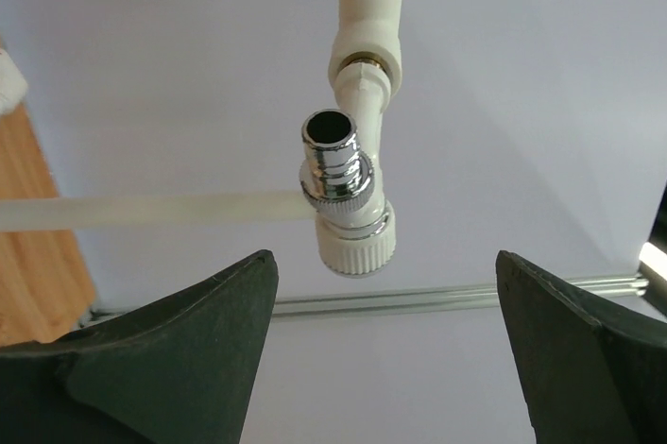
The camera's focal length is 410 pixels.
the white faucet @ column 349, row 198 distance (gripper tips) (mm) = 32
